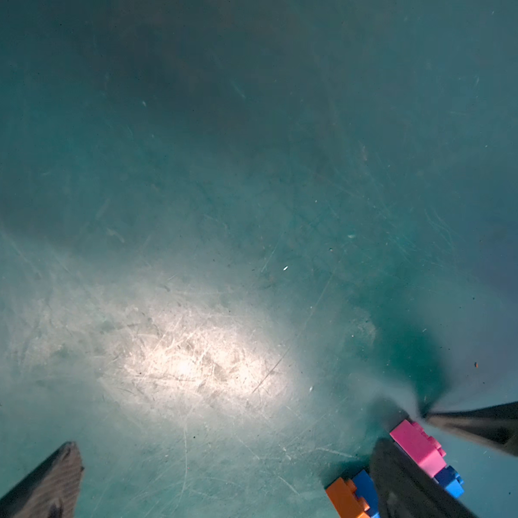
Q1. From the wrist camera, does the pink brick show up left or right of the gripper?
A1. right

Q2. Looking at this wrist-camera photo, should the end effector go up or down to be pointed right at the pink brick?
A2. down

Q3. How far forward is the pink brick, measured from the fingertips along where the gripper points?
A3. ~9.5cm

